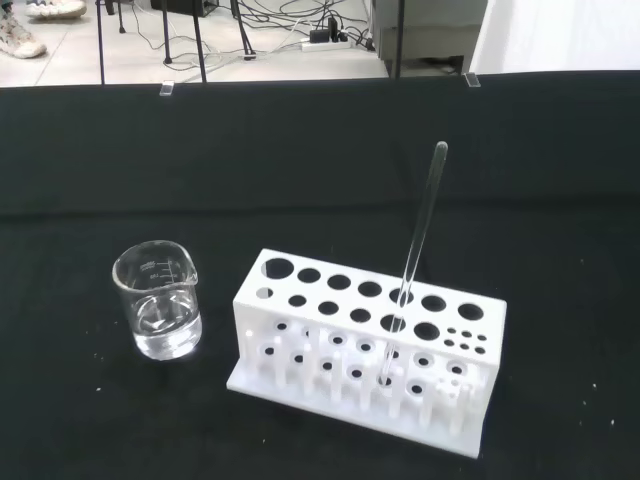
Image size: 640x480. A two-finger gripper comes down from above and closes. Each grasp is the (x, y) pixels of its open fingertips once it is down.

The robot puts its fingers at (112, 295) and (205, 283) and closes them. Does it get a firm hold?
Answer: Yes

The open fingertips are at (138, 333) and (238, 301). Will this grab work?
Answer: No

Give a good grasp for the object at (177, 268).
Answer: [[106, 299], [205, 274]]

